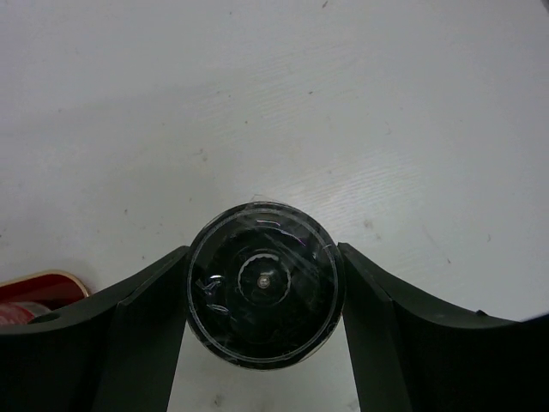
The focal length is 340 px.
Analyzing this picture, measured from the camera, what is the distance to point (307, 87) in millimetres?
290

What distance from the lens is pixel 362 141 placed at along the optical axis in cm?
27.9

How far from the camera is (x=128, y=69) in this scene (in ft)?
0.968

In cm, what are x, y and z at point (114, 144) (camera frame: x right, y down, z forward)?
(-13.5, -5.4, 28.1)

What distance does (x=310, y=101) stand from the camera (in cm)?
28.7

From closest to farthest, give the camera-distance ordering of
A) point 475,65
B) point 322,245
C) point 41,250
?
point 322,245 < point 41,250 < point 475,65

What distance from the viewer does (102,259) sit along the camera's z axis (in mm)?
262

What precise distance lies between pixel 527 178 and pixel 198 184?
10.56 inches

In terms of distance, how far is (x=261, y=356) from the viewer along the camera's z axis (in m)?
0.118

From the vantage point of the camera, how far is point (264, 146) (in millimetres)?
279

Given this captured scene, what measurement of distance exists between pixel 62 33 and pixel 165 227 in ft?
0.681

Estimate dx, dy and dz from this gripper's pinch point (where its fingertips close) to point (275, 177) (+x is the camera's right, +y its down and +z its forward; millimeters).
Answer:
(5, -45, 125)

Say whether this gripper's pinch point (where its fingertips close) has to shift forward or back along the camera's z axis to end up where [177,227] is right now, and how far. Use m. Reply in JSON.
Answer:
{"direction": "forward", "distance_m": 0.117}

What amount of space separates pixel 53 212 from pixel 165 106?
0.412 feet

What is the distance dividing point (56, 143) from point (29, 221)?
6.8 cm

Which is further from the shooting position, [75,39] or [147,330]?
[75,39]

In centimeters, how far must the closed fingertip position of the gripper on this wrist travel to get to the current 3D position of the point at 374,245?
14.0

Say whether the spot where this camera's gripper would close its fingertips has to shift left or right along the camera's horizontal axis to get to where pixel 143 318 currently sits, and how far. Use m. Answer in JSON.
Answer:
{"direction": "left", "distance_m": 0.031}

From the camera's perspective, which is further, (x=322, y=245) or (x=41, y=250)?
(x=41, y=250)

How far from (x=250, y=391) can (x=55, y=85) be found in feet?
0.990

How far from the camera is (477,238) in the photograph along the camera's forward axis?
10.34 inches

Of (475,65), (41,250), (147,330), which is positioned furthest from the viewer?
(475,65)

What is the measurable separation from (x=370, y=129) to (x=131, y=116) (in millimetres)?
202

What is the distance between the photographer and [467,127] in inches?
11.07

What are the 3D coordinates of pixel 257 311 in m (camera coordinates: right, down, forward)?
(-0.006, 0.036, 0.120)

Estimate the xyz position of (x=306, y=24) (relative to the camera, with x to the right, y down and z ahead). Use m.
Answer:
(0.028, -0.167, 0.302)

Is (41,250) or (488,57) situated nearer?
(41,250)
